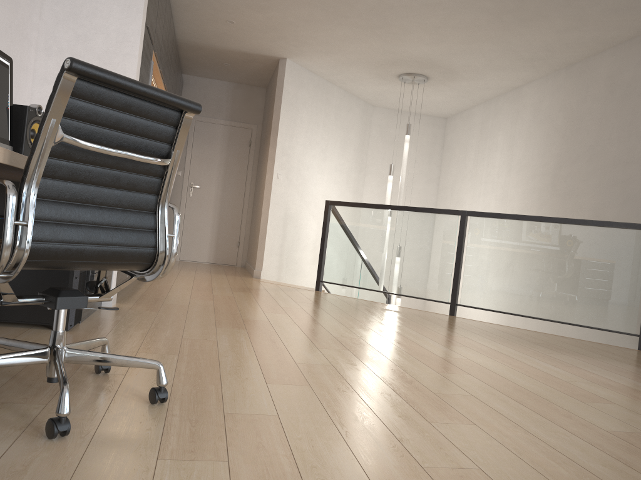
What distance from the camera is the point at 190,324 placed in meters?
3.28

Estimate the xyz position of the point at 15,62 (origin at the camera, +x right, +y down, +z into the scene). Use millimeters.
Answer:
(-1715, -1003, 3125)

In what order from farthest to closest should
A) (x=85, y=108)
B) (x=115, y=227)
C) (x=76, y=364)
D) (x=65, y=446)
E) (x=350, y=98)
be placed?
(x=350, y=98), (x=76, y=364), (x=115, y=227), (x=85, y=108), (x=65, y=446)

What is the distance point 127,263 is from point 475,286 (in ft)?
13.0

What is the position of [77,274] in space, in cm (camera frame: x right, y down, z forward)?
(-120, 17, 274)

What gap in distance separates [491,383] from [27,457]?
6.67ft

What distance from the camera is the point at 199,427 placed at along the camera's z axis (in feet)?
5.45

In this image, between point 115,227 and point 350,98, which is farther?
point 350,98

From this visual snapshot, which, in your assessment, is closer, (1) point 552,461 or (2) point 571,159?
(1) point 552,461

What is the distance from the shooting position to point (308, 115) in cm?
722

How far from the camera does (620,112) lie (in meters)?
5.05

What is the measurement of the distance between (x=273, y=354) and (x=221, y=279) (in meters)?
3.46

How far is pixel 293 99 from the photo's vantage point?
22.7 ft

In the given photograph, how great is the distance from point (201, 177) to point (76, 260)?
21.8ft

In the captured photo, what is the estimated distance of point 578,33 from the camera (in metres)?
5.02

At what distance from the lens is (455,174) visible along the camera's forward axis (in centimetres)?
831

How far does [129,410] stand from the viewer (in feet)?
5.71

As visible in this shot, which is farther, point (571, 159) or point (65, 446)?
point (571, 159)

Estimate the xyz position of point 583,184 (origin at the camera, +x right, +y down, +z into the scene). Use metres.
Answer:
(2.57, -0.55, 5.43)

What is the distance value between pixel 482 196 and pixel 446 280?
2518mm

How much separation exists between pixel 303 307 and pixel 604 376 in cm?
230

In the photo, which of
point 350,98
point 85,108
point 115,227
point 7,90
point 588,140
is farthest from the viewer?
point 350,98

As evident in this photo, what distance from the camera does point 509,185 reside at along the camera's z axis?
6.78 metres
